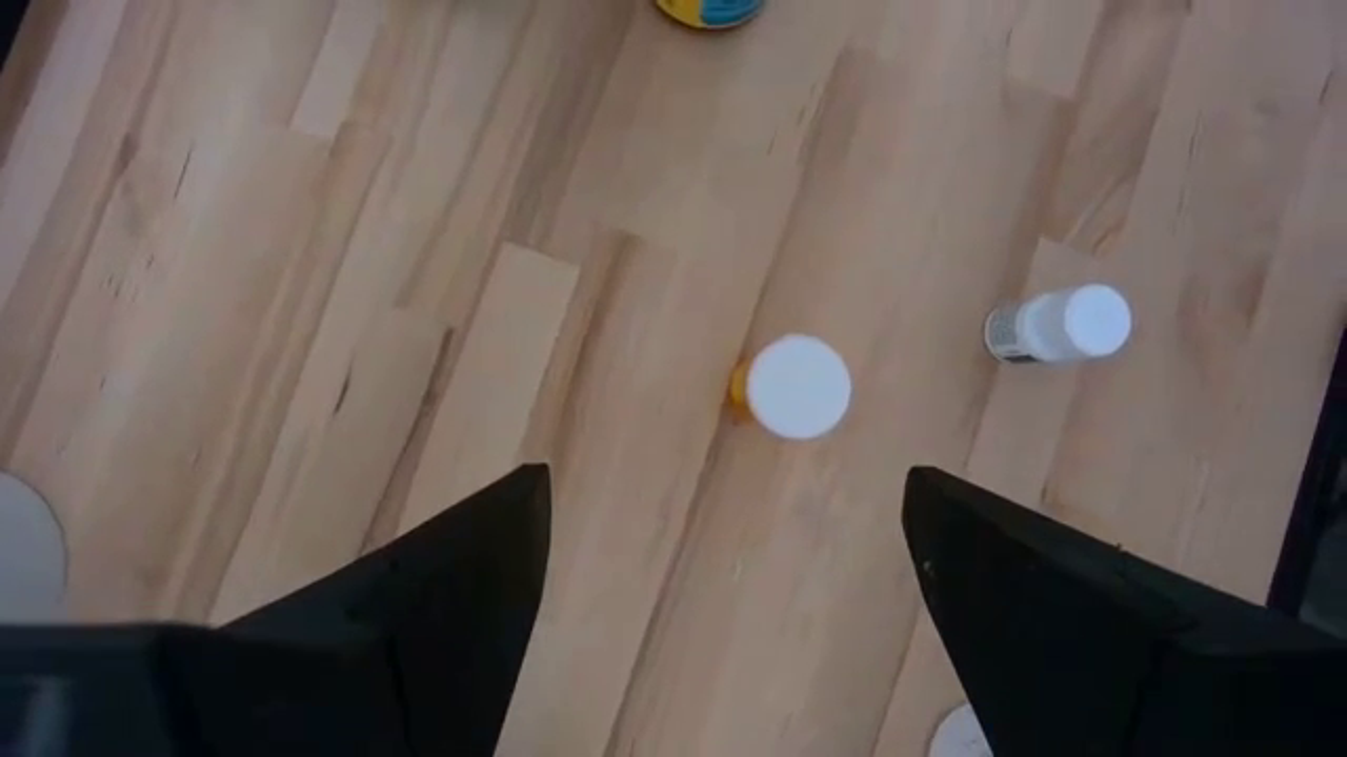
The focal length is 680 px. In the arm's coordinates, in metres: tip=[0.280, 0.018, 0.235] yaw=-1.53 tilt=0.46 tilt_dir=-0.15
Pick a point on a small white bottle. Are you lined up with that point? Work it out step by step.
Small white bottle: pixel (1063, 326)
Where the gripper would land: (655, 471)
Offset right in the picture ≈ 0.185 m
Offset up in the picture ≈ 0.067 m
Picture right, in the arm's axes = (cos(yaw), sin(yaw)) = (cos(-1.53), sin(-1.53)) = (0.041, -0.999)
Picture up, in the arm's axes = (-sin(yaw), cos(yaw)) = (0.999, 0.041)
Move = offset right * picture right + offset up * picture up = 0.185 * (0.041, -0.999) + 0.067 * (0.999, 0.041) = (0.075, -0.182) m
Target = tip + move = (0.280, 0.018) + (0.075, -0.182) = (0.355, -0.164) m
Length of the move = sqrt(0.075^2 + (-0.182)^2) = 0.197 m
Lined up (within 0.02 m)? 0.197 >= 0.02, so no
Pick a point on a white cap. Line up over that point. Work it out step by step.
White cap: pixel (796, 390)
Where the gripper would land: (655, 471)
Offset right in the picture ≈ 0.057 m
Offset up in the picture ≈ 0.036 m
Picture right, in the arm's axes = (cos(yaw), sin(yaw)) = (cos(-1.53), sin(-1.53)) = (0.041, -0.999)
Picture up, in the arm's axes = (-sin(yaw), cos(yaw)) = (0.999, 0.041)
Move = offset right * picture right + offset up * picture up = 0.057 * (0.041, -0.999) + 0.036 * (0.999, 0.041) = (0.038, -0.055) m
Target = tip + move = (0.280, 0.018) + (0.038, -0.055) = (0.318, -0.037) m
Length of the move = sqrt(0.038^2 + (-0.055)^2) = 0.067 m
Lined up before the move (within 0.02 m)? 0.067 >= 0.02, so no
